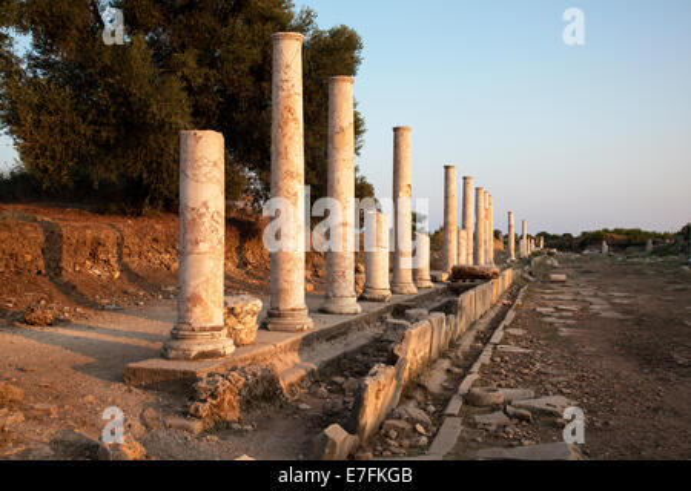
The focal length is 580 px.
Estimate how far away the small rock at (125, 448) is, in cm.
433.2
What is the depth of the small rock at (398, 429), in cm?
539.5
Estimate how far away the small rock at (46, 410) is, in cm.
530.9
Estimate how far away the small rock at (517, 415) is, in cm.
582.0
